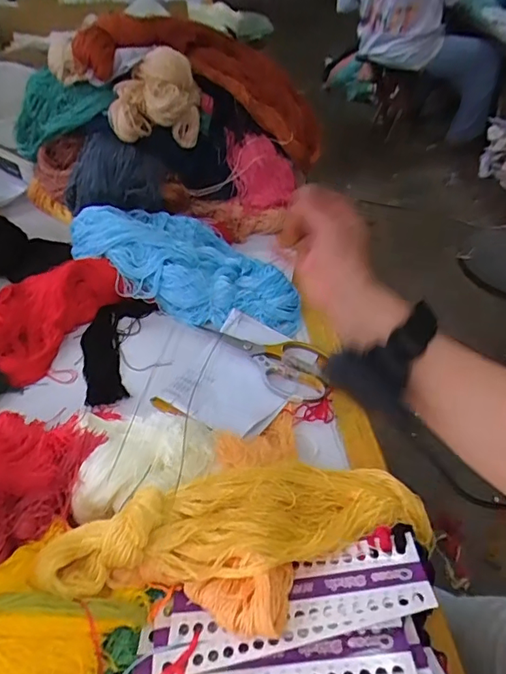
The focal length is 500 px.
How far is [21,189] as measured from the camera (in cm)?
105.6

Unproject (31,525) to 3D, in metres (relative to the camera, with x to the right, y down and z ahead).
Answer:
(-0.219, 0.187, 0.498)

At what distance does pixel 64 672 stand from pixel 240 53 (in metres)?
1.013

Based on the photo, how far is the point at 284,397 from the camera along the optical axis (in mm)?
681

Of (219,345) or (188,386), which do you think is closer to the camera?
(188,386)

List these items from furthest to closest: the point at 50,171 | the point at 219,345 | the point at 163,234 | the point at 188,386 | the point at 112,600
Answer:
the point at 50,171
the point at 163,234
the point at 219,345
the point at 188,386
the point at 112,600

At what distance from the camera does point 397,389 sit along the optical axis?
37.3 cm

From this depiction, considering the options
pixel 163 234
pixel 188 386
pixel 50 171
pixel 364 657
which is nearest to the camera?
pixel 364 657

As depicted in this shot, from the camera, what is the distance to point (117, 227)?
2.587 ft

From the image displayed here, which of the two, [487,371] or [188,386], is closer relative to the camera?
[487,371]

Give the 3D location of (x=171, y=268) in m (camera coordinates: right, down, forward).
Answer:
(-0.125, -0.104, 0.767)

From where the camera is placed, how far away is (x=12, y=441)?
56.6 cm

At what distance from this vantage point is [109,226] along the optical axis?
0.786 meters

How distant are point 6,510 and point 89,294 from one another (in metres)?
0.364

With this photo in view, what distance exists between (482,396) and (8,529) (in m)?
0.441

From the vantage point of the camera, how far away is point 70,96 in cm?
88.3

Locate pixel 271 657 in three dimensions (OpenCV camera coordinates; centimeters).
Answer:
(1.6, 27.6, 43.4)

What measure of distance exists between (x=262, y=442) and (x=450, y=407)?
276 mm

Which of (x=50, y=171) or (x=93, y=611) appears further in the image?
(x=50, y=171)

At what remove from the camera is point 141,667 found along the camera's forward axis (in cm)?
45.1

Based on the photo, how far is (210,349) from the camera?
2.429 feet

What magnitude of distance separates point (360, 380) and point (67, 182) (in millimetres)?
745

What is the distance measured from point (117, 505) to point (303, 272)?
30.4 centimetres
